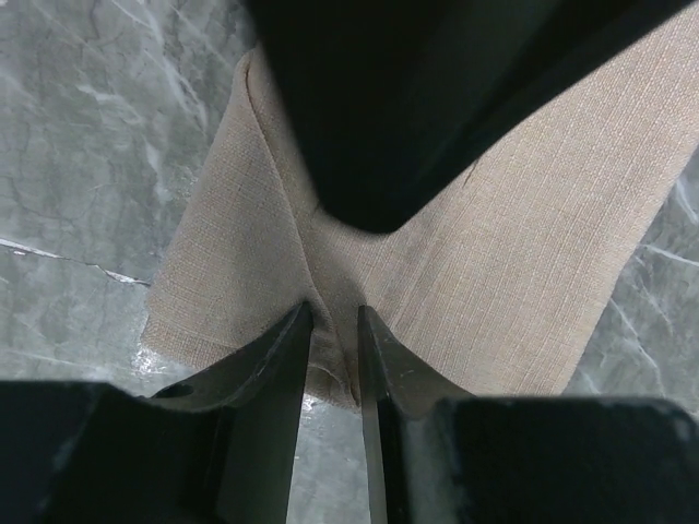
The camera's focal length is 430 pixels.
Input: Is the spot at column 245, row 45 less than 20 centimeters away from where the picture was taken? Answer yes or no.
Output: yes
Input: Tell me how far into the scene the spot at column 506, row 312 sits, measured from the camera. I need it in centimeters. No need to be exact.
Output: roughly 16 centimeters
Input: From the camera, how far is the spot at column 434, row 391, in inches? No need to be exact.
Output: roughly 3 inches
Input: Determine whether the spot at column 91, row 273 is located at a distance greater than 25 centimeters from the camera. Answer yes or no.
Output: no
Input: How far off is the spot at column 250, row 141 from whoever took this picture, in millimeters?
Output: roughly 137 millimeters
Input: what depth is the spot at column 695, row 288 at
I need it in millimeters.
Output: roughly 189 millimeters
